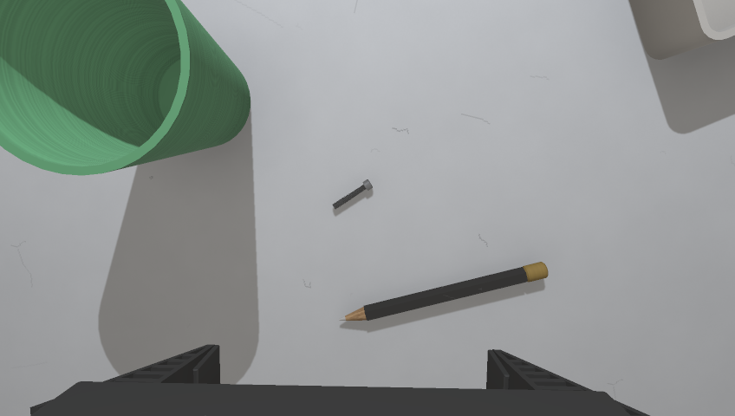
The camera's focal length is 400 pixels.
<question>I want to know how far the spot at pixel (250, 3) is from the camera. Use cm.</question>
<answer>23.0 cm.</answer>
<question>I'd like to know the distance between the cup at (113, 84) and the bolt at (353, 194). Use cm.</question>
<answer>13.6 cm.</answer>
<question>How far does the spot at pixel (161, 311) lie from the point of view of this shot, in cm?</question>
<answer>25.4 cm.</answer>
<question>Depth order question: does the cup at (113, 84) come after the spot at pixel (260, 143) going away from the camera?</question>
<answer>No.</answer>
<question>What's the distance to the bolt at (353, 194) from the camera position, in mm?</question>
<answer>239 mm.</answer>
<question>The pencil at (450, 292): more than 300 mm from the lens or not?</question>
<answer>No.</answer>
